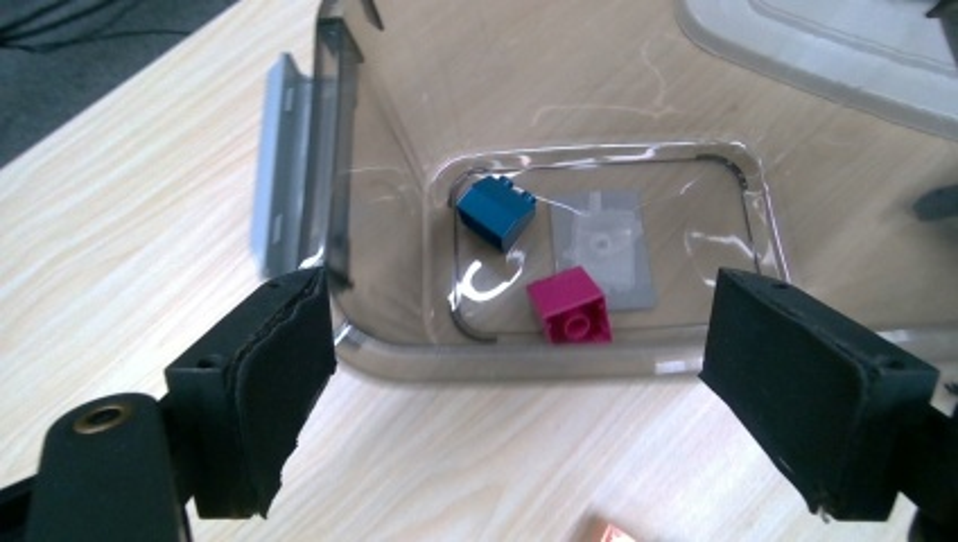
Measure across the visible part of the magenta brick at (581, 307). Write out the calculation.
True size ≈ 3.2 cm
Endpoints: (541, 321), (604, 300)
Apparent size = √((604 − 541)² + (321 − 300)²) = 66 px
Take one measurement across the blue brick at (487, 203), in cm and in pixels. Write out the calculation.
True size ≈ 3.4 cm
Endpoints: (469, 190), (523, 228)
Apparent size = √((523 − 469)² + (228 − 190)²) = 66 px
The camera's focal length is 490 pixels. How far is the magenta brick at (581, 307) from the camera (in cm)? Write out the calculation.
Distance from the camera = focal length × true size ÷ apparent size = 490 × 3.2 ÷ 66 = 23.8 cm
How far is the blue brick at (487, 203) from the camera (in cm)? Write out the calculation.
Distance from the camera = focal length × true size ÷ apparent size = 490 × 3.4 ÷ 66 = 25.2 cm
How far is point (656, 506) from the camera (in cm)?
23.8
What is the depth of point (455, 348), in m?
0.14
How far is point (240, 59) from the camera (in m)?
0.34
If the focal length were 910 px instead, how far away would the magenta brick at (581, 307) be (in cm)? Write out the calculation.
Distance from the camera = focal length × true size ÷ apparent size = 910 × 3.2 ÷ 66 = 44.1 cm
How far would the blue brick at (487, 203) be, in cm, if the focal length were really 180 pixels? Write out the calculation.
Distance from the camera = focal length × true size ÷ apparent size = 180 × 3.4 ÷ 66 = 9.3 cm
